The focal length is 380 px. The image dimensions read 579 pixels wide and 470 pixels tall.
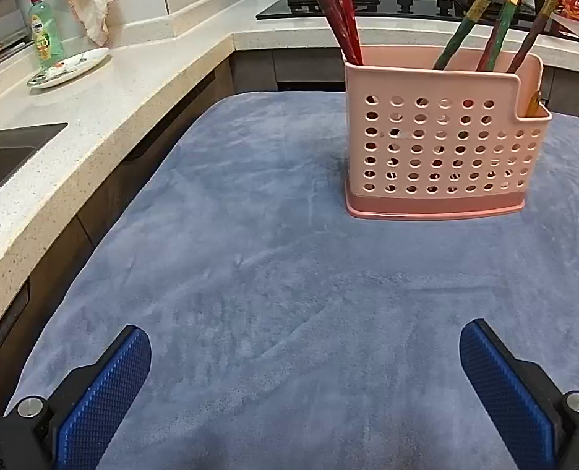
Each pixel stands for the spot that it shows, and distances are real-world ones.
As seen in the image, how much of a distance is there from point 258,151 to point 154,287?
21.5 cm

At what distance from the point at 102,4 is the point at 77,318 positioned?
0.698 metres

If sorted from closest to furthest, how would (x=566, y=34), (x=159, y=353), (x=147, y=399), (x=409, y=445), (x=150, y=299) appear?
(x=409, y=445) → (x=147, y=399) → (x=159, y=353) → (x=150, y=299) → (x=566, y=34)

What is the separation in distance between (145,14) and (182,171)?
52.6 centimetres

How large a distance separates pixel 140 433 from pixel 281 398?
10.1cm

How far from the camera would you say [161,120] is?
20.39 inches

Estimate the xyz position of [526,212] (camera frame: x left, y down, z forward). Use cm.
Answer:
(-23.9, -2.0, 33.2)

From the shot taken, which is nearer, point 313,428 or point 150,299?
point 313,428

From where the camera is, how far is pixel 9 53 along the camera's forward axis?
719mm

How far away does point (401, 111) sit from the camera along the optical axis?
27.1 cm

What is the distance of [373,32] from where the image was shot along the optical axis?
634mm

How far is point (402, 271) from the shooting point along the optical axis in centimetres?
30.1

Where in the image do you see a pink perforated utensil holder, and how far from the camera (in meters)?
(443, 146), 0.287 meters

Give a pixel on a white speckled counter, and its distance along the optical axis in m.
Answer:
(10, 183), 0.365 m

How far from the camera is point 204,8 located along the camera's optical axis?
32.19 inches

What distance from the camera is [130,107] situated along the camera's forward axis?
465 millimetres

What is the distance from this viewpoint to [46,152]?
0.404 m

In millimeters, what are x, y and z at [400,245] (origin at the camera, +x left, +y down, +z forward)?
(-96, 10, 322)

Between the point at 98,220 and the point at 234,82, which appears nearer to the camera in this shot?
the point at 98,220
